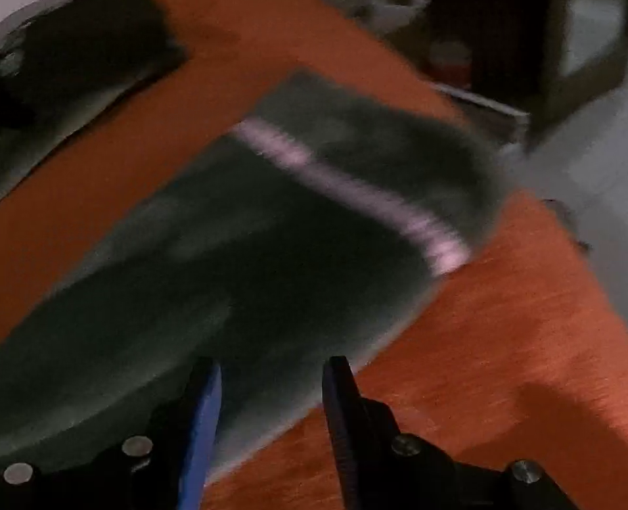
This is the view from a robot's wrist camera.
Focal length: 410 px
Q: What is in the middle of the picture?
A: It is a piece of dark green fabric with a pink band near one end.
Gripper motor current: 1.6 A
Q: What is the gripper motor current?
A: The gripper motor current is 1.6 A.
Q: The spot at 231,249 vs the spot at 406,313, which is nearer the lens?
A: The spot at 406,313
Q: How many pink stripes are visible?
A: Just one.
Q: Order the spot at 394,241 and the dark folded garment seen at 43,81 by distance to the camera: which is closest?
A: The spot at 394,241
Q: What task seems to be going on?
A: The gripper seems to be handling or folding cloth on a table.
